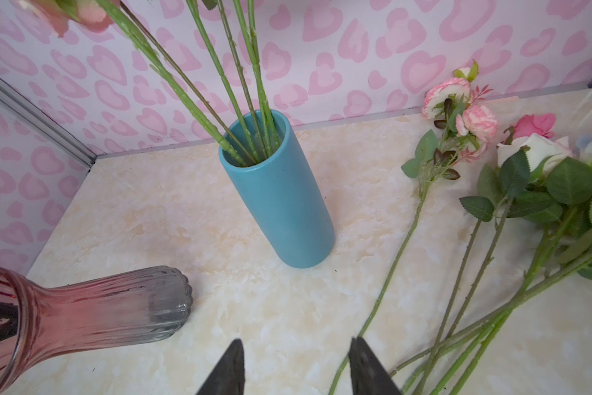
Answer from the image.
Question: So is the blue vase closer to the fingertips, or the broad leaf located at (515, 171)? Return JSON.
Answer: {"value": "blue vase"}

